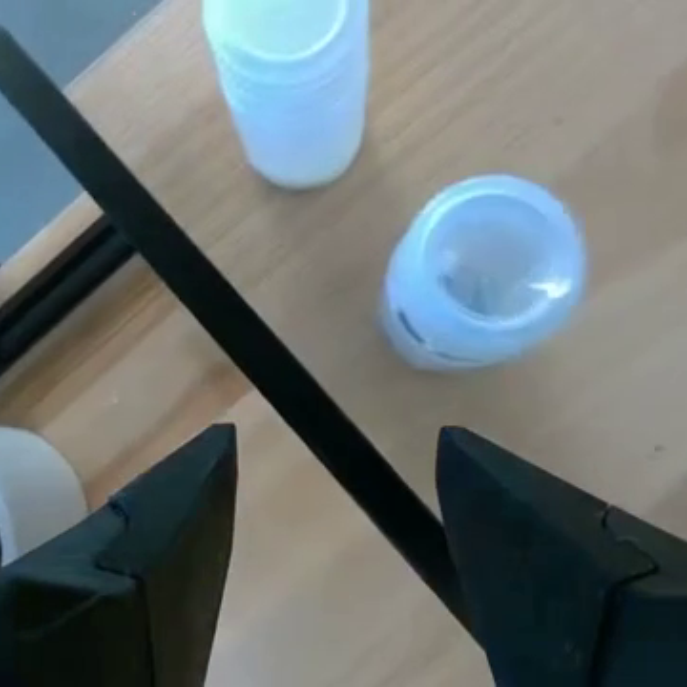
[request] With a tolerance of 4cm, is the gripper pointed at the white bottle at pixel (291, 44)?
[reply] no
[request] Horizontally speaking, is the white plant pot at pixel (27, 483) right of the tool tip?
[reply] no
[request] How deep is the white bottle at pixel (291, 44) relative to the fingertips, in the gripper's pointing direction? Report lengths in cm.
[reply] 2.8cm
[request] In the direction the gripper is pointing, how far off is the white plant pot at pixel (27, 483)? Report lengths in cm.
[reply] 13.9cm
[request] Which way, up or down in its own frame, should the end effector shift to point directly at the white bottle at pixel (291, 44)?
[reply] up
